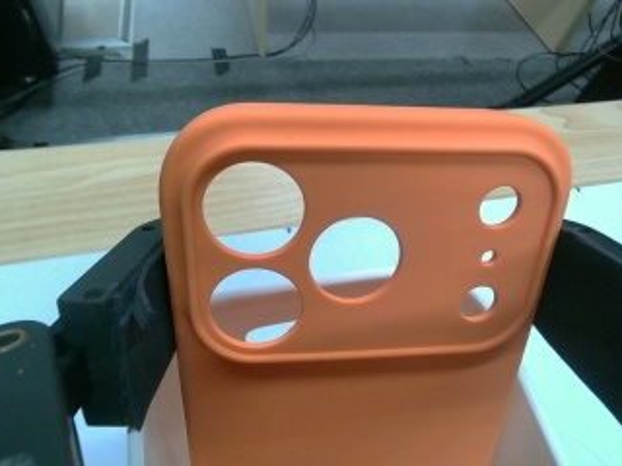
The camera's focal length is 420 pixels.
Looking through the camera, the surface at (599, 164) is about 33.6 cm away.
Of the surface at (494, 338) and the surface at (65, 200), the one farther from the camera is the surface at (65, 200).
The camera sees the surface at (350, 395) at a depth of 8.9 cm.
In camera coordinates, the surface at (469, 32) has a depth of 169.9 cm.
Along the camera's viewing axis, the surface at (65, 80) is 126.4 cm out.
